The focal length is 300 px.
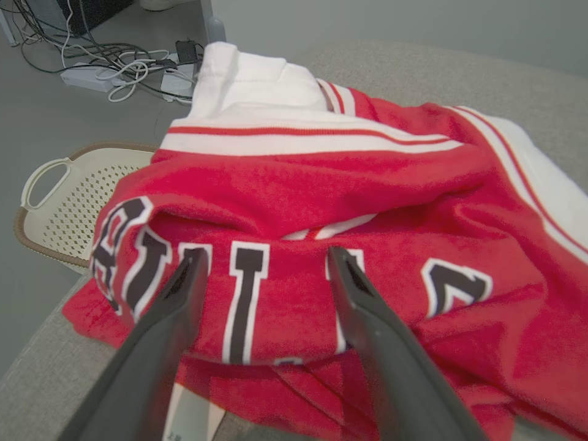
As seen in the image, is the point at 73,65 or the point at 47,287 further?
the point at 73,65

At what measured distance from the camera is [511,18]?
44.6cm

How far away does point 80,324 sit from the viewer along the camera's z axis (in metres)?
0.13

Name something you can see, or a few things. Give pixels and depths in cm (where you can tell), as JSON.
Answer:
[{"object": "power strip", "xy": [92, 76], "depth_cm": 94.4}, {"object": "cream perforated basket", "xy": [68, 202]}, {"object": "garment", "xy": [374, 245]}]

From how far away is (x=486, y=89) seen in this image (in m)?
0.24

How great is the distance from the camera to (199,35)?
1126 mm

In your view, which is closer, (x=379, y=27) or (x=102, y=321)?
(x=102, y=321)

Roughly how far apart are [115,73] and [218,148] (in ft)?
3.46

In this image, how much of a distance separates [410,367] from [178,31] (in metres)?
1.41

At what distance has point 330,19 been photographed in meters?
0.55

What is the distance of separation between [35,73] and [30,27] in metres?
0.38

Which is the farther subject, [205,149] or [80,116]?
[80,116]

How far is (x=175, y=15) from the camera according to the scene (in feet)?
4.10

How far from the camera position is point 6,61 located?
1.03 meters

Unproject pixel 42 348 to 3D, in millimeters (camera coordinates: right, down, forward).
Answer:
(-115, 59, 125)

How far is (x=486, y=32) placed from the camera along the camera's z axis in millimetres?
471

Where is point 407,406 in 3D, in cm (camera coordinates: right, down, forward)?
(2.2, 3.6, 5.6)

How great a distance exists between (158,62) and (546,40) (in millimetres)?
976
